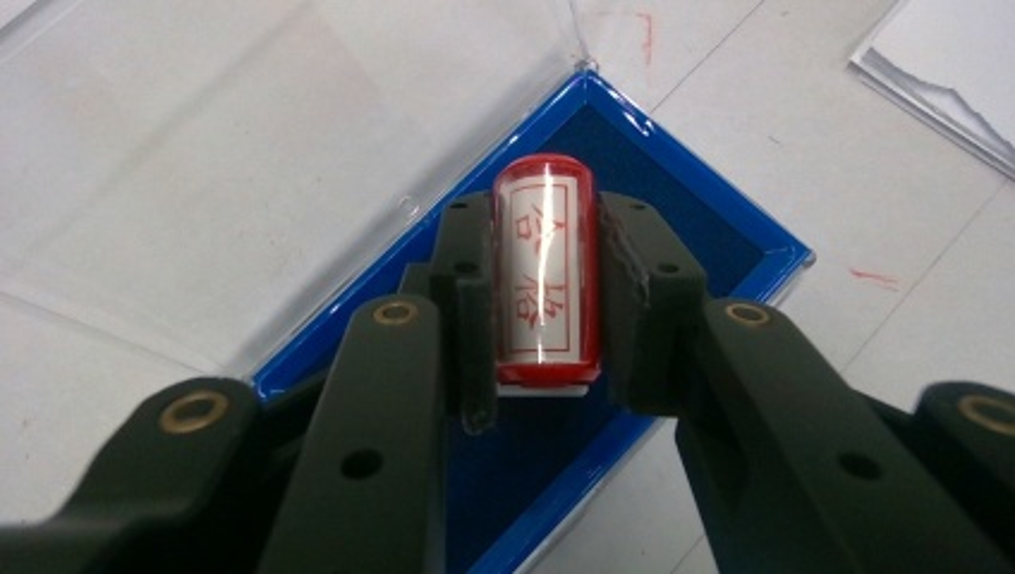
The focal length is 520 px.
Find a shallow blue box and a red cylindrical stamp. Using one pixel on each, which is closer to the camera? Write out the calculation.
Shallow blue box: pixel (527, 469), depth: about 13.1 cm
Red cylindrical stamp: pixel (544, 194), depth: about 10.4 cm
Compare the depths: 10.4 < 13.1
Answer: red cylindrical stamp
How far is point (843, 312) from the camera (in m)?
0.148
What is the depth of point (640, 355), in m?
0.086
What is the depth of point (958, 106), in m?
0.154
